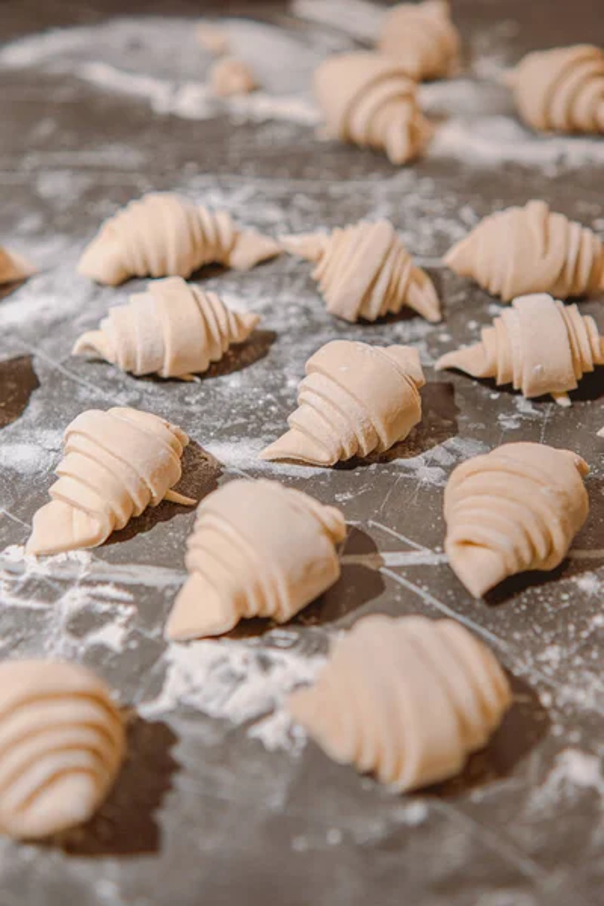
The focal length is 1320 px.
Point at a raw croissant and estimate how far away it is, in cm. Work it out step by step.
Pixel: (405, 699)
Edge pixels: (292, 714), (508, 686)
Size in the image = sqrt((508 - 292)**2 + (714 - 686)**2) = 218 px
True size ~ 9.5 cm
Depth = focal length * true size / size in the image = 1320 * 9.5 / 218 = 57.5 cm
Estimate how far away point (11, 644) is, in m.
0.66
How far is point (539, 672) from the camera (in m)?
0.64
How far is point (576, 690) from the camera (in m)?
0.63
